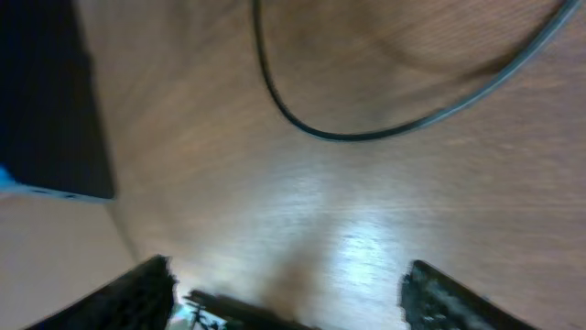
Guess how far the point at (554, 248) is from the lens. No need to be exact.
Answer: 146 mm
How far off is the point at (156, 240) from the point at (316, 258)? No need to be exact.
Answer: 473 mm
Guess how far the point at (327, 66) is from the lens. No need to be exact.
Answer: 192 mm
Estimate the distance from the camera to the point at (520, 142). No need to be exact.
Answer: 138 mm
